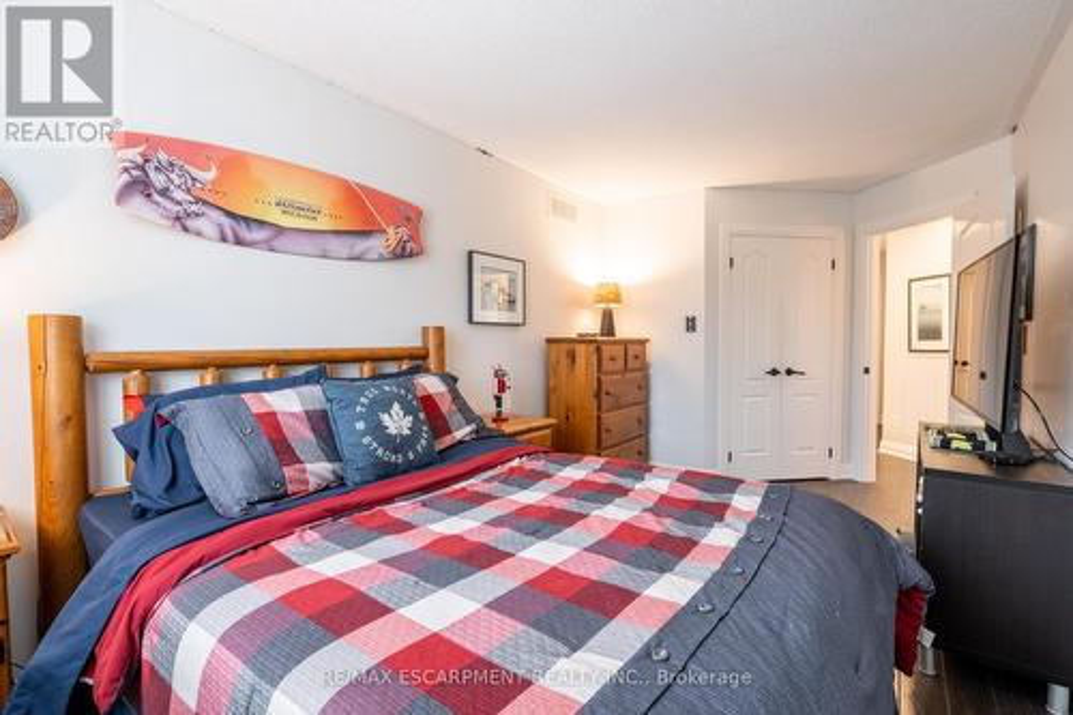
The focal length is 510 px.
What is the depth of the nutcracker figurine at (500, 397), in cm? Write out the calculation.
Opposite edges: (500, 365), (501, 422)
Actual size ≈ 33.7 cm
Size in pixels = √((501 - 500)² + (422 - 365)²) = 57 px
Depth = focal length · actual size / size in pixels = 510 · 33.7 / 57 = 301.5 cm
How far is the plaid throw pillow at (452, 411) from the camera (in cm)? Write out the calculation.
Opposite edges: (424, 372), (451, 446)
Actual size ≈ 33.2 cm
Size in pixels = √((451 - 424)² + (446 - 372)²) = 79 px
Depth = focal length · actual size / size in pixels = 510 · 33.2 / 79 = 214.3 cm
